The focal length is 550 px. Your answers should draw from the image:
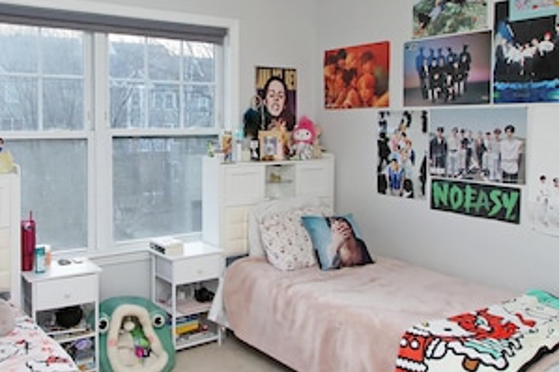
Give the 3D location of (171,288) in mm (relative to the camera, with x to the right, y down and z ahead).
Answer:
(-739, 677, 3646)

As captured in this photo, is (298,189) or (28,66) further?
(298,189)

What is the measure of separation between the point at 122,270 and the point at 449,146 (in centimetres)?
224

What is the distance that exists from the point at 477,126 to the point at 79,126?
2452 mm

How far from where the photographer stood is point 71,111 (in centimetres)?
329

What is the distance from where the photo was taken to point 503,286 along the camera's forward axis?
11.3 feet

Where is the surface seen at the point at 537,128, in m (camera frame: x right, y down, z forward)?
(1.38, -0.33, 3.21)

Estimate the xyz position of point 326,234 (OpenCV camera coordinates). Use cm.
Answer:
(28, 30, 368)

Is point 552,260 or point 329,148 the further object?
point 329,148

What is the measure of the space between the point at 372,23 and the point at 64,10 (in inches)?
83.7

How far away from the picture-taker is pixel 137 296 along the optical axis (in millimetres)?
3603

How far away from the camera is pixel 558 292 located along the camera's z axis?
10.6ft

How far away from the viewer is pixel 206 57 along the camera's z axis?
3871mm

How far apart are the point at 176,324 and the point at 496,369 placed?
1965mm

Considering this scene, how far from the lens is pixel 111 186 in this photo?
347 cm

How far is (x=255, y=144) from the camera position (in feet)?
12.9

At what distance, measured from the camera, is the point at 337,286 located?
10.7 ft

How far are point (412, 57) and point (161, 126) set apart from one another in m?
1.74

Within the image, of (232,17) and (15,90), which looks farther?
(232,17)

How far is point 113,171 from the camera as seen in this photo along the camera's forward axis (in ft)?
11.4

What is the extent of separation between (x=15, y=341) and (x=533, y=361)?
2.11 m
